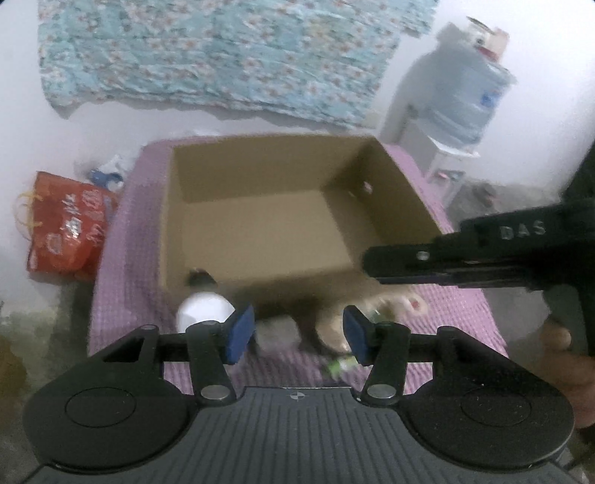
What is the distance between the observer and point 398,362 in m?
0.073

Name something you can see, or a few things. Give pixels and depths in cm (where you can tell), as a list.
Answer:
- cardboard box (171, 208)
- white bottle (204, 311): 21.3 cm

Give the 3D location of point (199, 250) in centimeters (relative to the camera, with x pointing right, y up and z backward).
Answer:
(-13.4, -1.2, -37.0)

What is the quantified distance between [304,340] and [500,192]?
179.5cm

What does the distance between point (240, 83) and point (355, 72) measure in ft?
1.334

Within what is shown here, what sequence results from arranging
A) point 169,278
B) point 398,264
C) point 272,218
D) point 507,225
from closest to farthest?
point 507,225 → point 398,264 → point 169,278 → point 272,218

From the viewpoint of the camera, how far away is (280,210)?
0.435m

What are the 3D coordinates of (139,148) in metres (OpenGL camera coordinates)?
(-0.629, 0.374, -0.950)

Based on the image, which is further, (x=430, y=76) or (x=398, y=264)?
(x=430, y=76)

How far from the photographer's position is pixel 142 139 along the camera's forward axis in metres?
0.925

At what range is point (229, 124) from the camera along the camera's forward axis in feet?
3.209

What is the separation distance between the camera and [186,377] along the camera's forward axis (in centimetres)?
26.6

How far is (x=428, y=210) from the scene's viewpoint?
0.321 metres

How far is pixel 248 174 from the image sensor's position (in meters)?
0.406

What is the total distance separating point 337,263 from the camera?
1.280 ft

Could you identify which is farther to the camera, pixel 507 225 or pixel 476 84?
pixel 476 84

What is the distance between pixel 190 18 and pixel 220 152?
637 millimetres

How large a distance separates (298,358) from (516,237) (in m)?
0.272
